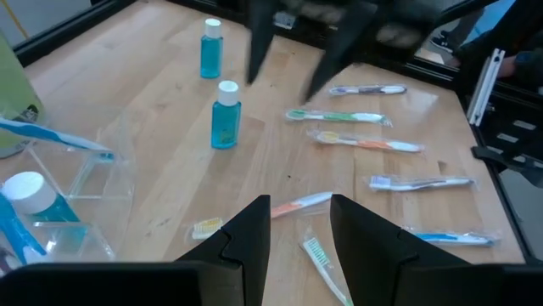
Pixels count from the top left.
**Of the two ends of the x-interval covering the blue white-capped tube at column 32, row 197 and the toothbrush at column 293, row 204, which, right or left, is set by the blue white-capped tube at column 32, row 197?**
left

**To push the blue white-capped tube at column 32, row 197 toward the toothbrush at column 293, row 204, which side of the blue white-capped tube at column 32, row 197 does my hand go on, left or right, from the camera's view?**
left

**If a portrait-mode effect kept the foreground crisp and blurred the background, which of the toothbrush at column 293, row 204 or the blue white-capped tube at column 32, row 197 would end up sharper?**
the blue white-capped tube

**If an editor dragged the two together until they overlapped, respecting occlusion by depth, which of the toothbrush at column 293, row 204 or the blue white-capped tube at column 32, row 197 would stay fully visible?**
the blue white-capped tube

